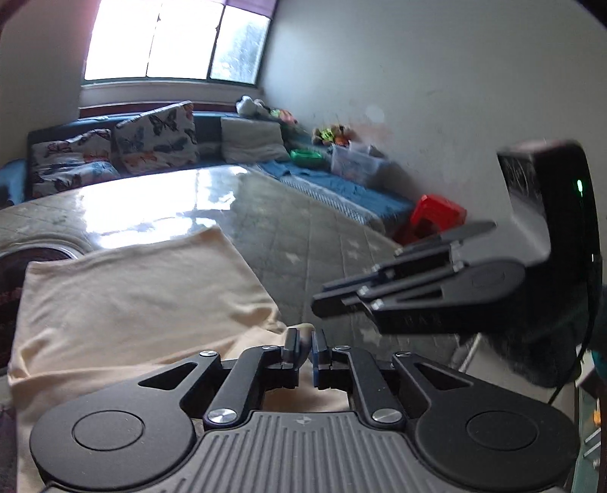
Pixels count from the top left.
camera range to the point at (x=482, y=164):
157.5 cm.
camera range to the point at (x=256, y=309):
28.4 cm.
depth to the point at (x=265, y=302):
29.8 cm.
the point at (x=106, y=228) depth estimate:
36.0 cm.
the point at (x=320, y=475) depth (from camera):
4.6 cm.
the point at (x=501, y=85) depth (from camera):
126.2 cm.
